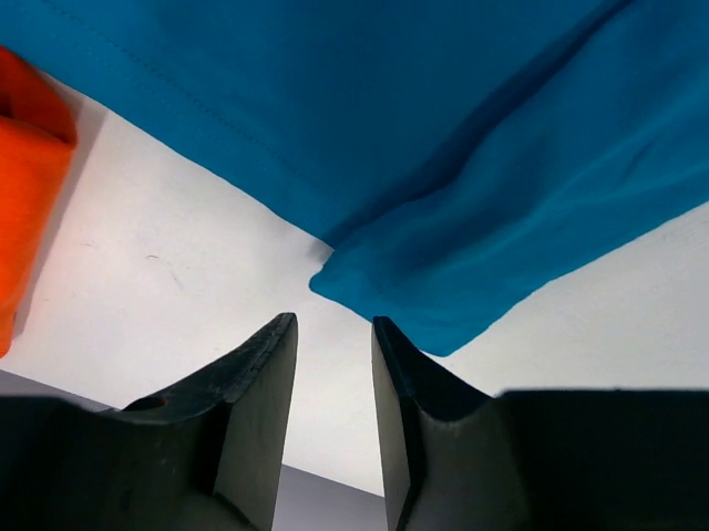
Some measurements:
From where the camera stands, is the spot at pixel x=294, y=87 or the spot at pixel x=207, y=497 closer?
The spot at pixel x=207, y=497, I think.
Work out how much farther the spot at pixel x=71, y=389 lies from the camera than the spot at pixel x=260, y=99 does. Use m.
The spot at pixel x=71, y=389 sits 0.181 metres further back.
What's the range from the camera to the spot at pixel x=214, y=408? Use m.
0.068 metres from the camera.
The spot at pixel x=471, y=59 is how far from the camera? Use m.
Looks like 0.109 metres.
